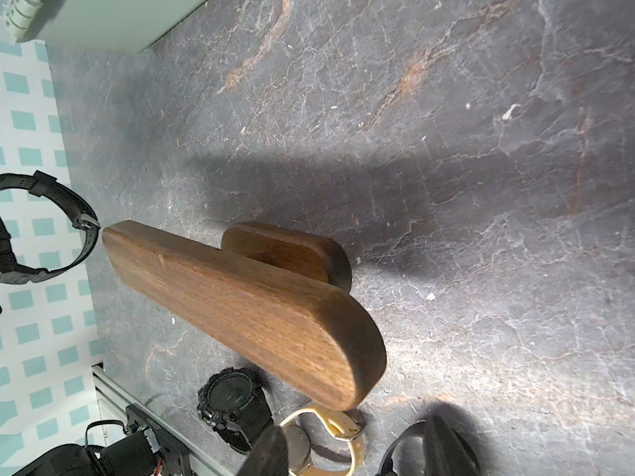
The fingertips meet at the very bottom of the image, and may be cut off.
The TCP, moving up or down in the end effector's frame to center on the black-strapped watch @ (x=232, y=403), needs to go 144 mm down.
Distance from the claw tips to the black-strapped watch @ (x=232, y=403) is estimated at 230 mm.
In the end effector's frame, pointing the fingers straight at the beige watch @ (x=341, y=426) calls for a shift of 6 mm left and 114 mm down.
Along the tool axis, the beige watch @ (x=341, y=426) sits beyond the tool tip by 101 mm.
